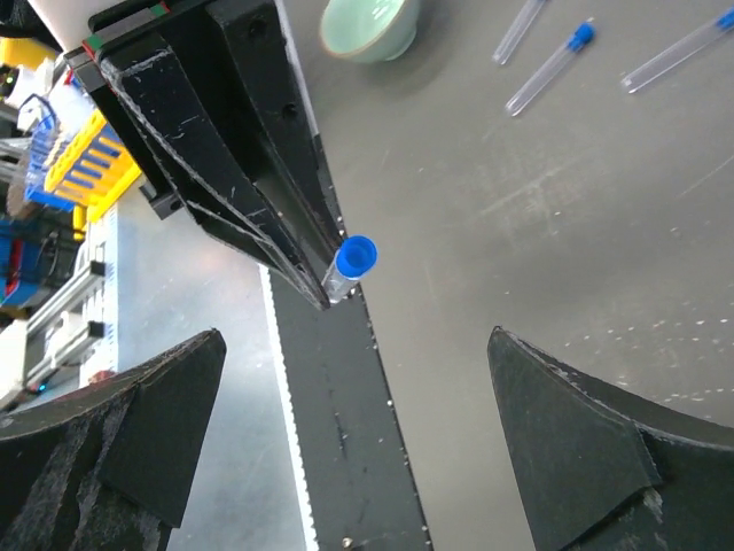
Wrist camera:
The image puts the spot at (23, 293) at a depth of 286 centimeters.
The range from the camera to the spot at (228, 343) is 55 centimeters.
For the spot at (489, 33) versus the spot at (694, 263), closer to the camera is the spot at (694, 263).
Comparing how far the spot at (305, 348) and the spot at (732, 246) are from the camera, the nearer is the spot at (732, 246).
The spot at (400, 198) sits 45 centimeters from the camera.
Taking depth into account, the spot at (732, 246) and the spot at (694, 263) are 2 centimeters apart.
